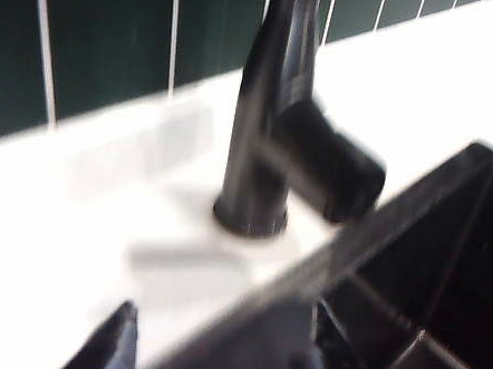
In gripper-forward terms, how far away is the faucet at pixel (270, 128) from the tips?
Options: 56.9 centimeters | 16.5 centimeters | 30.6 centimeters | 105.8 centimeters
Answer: 16.5 centimeters
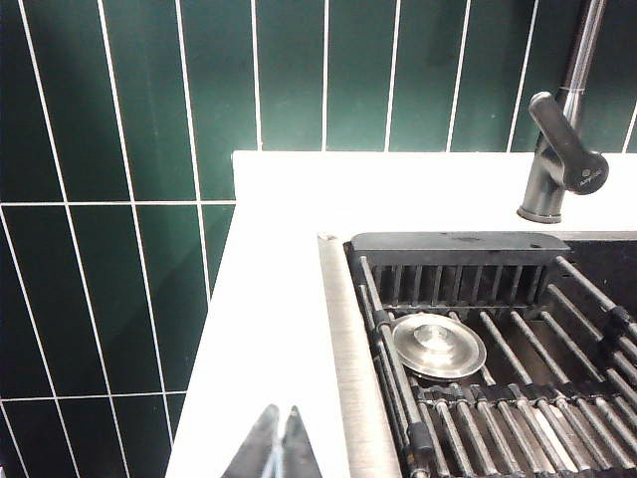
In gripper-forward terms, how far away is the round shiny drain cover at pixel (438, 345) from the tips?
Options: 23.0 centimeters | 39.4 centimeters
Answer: 23.0 centimeters
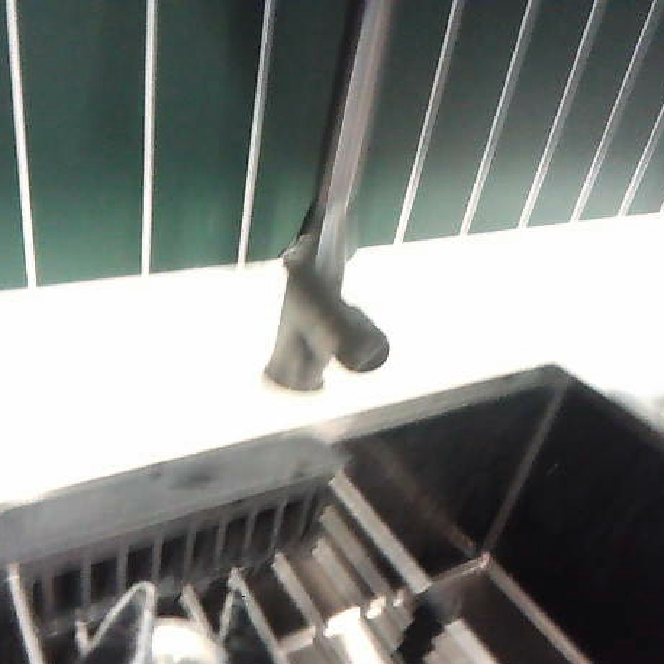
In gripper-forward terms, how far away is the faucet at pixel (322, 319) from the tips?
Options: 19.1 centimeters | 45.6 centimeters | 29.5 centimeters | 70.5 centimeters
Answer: 29.5 centimeters
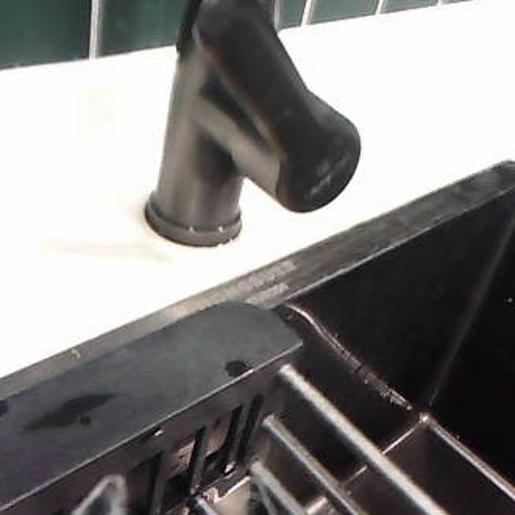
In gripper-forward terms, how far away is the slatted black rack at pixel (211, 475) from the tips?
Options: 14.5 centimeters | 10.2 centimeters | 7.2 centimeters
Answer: 14.5 centimeters
